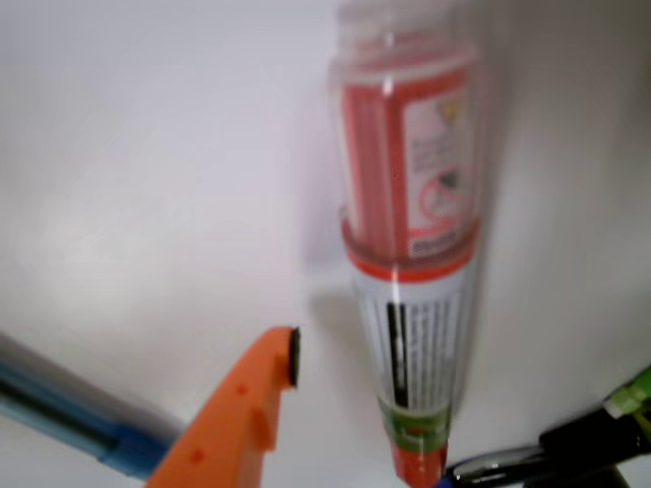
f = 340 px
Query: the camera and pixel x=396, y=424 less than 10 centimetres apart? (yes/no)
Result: Yes
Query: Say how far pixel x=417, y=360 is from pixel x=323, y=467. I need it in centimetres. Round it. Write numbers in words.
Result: Ten centimetres
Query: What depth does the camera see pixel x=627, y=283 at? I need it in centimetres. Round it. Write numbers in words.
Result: Ten centimetres
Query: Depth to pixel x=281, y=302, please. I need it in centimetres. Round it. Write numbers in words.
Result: Eight centimetres
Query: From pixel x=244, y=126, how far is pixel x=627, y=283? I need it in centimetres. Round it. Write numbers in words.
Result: Eleven centimetres
